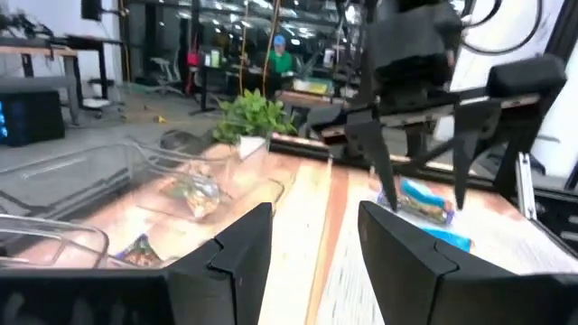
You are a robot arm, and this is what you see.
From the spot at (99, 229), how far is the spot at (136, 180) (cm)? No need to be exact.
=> Roughly 15 centimetres in a straight line.
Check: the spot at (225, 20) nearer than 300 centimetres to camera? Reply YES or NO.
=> NO
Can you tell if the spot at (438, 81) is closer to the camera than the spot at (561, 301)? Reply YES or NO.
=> NO
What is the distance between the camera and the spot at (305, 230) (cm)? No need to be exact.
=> That's 45 centimetres.
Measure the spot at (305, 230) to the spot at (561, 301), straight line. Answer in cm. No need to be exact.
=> I get 43 centimetres.
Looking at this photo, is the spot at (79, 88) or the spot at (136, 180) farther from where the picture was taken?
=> Farther: the spot at (79, 88)
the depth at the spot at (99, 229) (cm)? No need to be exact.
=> I'd estimate 39 centimetres.
